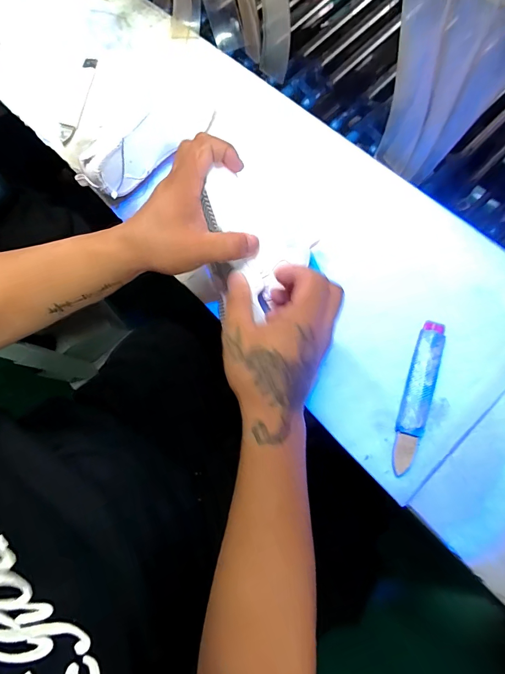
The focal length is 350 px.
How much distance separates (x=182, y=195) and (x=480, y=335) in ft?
1.115

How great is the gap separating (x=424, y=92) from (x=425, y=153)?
63mm

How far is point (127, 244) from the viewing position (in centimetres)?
32.0

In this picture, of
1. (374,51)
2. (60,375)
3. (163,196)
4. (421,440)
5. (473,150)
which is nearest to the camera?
(163,196)

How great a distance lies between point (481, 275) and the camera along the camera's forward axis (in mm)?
396

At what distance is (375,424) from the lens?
36.4cm

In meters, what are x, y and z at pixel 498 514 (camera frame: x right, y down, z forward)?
(0.236, 0.169, 0.331)

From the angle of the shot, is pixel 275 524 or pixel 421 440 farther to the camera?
pixel 421 440

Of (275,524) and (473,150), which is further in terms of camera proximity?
(473,150)

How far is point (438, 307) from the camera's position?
0.390 meters

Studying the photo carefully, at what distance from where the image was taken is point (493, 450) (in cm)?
35.0

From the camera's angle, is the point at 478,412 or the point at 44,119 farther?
the point at 44,119

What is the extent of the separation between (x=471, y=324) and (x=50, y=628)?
1.426 feet

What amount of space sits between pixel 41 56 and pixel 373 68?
0.561 meters

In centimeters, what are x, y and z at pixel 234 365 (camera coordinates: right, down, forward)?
(-1.5, 2.3, 28.0)

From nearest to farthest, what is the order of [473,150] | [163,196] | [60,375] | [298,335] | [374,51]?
1. [298,335]
2. [163,196]
3. [473,150]
4. [374,51]
5. [60,375]

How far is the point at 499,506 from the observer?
1.094ft

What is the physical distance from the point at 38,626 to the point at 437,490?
0.342 metres

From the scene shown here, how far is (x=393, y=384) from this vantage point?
0.372m

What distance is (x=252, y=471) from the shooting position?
0.964ft

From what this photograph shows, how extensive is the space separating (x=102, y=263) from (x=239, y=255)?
13.0cm

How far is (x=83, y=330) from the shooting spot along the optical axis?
103.5 cm

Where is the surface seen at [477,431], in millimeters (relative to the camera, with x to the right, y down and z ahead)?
(233, 98, 358)
